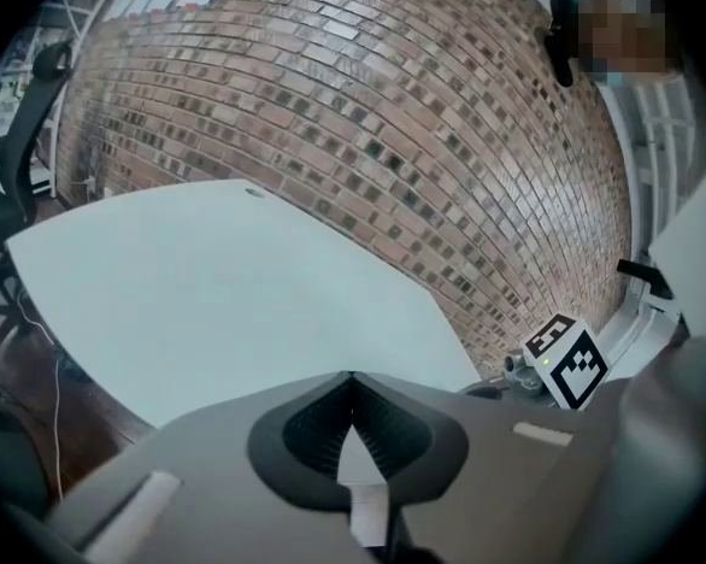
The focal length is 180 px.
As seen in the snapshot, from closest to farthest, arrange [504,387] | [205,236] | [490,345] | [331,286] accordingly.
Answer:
[504,387] → [205,236] → [331,286] → [490,345]

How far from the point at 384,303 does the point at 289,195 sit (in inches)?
17.70

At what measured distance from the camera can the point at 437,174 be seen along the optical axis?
51.2cm

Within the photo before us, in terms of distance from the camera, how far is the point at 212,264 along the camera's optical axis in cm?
18.5

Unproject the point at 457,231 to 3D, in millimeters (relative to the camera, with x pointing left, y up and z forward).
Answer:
(-386, 185, 611)

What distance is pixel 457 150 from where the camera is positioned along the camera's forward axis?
1.544 ft

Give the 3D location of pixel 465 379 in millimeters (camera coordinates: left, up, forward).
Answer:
(-247, -211, 334)

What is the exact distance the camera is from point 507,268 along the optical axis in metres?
0.69

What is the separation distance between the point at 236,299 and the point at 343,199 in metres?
0.48

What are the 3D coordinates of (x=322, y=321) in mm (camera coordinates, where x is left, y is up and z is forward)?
(40, -52, 234)

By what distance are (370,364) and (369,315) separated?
10.5cm

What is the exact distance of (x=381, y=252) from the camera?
0.65 metres

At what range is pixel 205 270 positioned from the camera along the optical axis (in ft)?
0.56

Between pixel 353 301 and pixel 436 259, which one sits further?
pixel 436 259

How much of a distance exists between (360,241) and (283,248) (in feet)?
1.16

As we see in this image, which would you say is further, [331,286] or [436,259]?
[436,259]

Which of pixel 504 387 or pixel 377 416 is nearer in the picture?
pixel 377 416

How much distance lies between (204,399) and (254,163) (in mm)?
637

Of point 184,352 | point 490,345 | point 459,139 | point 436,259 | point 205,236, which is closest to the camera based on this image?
point 184,352

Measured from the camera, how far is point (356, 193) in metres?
0.54

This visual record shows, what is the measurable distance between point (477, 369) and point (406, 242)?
44.16 inches

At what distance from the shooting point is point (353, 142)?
466mm

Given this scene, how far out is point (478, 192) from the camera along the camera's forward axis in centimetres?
53.7
